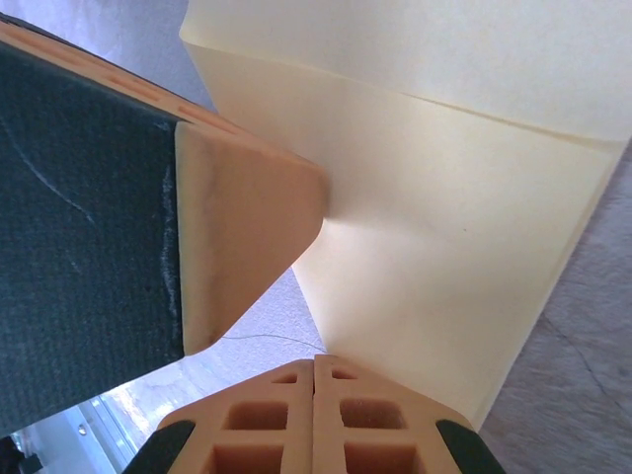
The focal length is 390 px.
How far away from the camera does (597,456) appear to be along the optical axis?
6.4cm

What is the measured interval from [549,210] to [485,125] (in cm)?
1.6

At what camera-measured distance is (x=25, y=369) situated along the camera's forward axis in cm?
5.0

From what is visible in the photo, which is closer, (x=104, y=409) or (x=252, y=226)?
(x=252, y=226)

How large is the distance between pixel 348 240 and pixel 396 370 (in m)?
0.031

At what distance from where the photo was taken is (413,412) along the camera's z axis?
66 millimetres

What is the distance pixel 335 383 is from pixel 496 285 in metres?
0.035

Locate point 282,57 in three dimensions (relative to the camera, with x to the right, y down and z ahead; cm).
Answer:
(-0.7, -3.9, 8.5)

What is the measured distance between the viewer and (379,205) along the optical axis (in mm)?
79

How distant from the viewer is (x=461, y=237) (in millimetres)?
69

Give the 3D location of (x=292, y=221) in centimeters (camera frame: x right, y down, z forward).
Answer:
(-0.4, -0.2, 7.4)

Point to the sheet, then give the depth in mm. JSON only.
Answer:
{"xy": [444, 247], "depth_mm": 72}

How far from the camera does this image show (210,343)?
62mm

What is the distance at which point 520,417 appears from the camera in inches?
2.79

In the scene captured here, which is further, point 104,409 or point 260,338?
point 104,409

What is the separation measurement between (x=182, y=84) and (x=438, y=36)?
0.077m

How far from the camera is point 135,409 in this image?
0.747ft

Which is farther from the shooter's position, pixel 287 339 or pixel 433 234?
pixel 287 339
